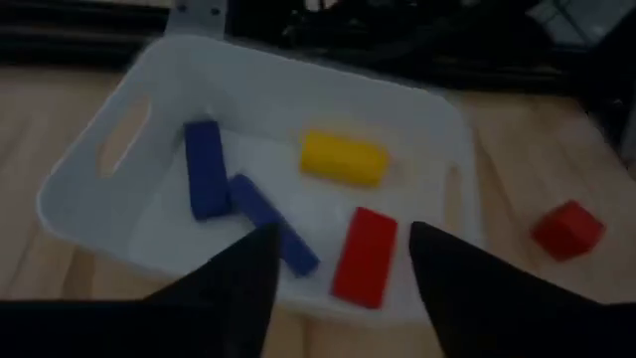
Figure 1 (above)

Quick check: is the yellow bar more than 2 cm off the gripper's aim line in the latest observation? No
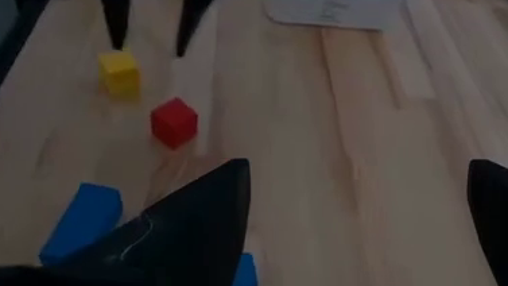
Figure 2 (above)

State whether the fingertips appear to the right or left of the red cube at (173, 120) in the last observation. Right
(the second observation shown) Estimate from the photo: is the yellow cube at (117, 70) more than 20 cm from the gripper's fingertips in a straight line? Yes
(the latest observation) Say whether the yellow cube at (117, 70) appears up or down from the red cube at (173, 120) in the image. Up
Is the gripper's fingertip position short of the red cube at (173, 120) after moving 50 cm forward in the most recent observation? No
